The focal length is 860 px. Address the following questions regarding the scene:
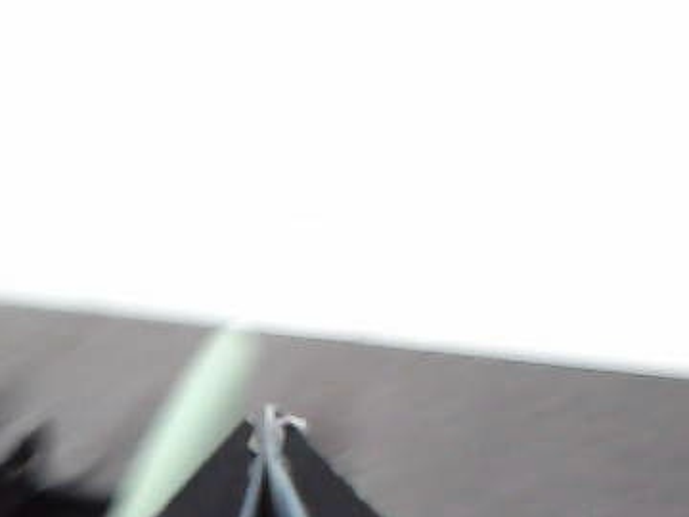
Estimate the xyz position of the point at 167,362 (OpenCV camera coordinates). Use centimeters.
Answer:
(-16.9, 10.0, 81.2)

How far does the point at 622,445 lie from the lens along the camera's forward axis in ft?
2.360

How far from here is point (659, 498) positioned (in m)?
0.664

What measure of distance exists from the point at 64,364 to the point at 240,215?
0.730ft

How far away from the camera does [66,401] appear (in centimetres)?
75.6

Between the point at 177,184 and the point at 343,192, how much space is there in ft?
0.547

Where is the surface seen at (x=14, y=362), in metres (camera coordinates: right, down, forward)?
(-0.318, 0.101, 0.811)

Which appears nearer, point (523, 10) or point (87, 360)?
point (523, 10)

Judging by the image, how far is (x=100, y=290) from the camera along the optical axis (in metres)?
0.905

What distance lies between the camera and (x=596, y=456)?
0.706 metres

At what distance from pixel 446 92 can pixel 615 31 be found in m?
0.139

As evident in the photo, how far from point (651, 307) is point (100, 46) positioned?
1.828ft

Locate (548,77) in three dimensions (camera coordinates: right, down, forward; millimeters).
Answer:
(168, -150, 735)

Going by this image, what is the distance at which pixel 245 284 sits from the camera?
869 millimetres

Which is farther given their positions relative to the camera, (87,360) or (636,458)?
(87,360)

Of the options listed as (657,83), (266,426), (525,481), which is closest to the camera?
(266,426)

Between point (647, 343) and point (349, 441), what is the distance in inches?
11.75

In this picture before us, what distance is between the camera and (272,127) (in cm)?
79.7

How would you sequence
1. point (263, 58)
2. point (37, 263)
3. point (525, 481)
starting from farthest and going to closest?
point (37, 263)
point (263, 58)
point (525, 481)

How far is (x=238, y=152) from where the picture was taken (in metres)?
0.813

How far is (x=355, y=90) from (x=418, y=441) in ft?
1.013

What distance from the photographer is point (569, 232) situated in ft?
2.574
